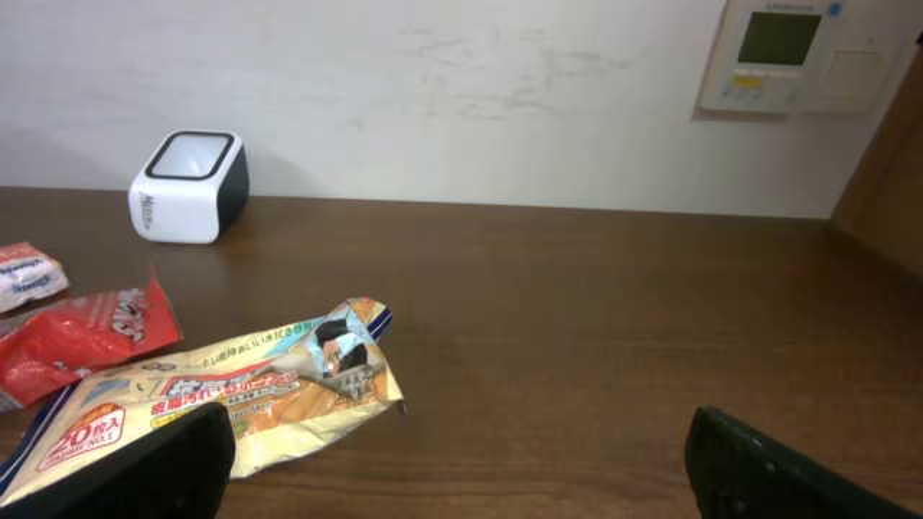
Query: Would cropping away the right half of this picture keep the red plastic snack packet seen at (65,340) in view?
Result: Yes.
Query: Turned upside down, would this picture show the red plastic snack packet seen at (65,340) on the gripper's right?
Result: Yes.
